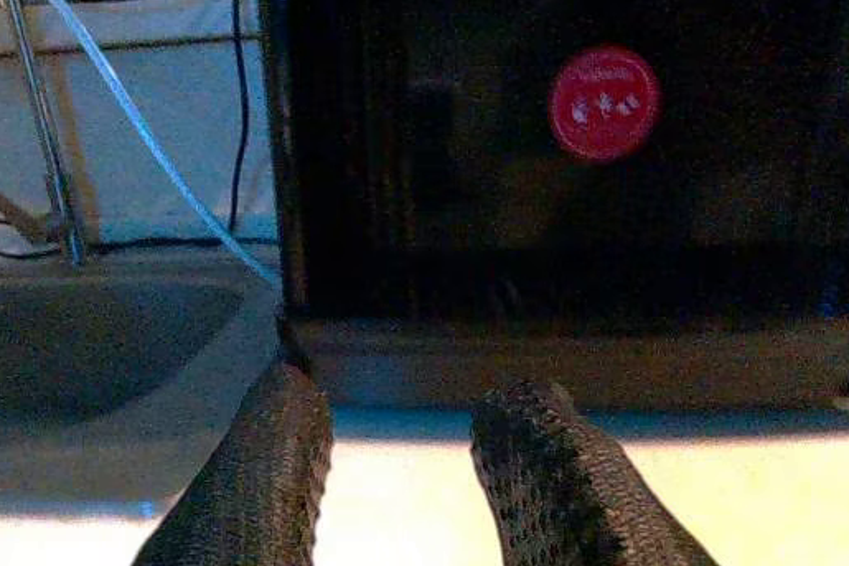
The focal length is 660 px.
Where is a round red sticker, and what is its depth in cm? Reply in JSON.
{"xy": [604, 103], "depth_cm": 29.9}
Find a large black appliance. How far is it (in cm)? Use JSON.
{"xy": [577, 142], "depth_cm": 30.7}
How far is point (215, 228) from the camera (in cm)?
38.7
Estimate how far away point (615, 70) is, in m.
0.29
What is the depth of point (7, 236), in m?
0.66
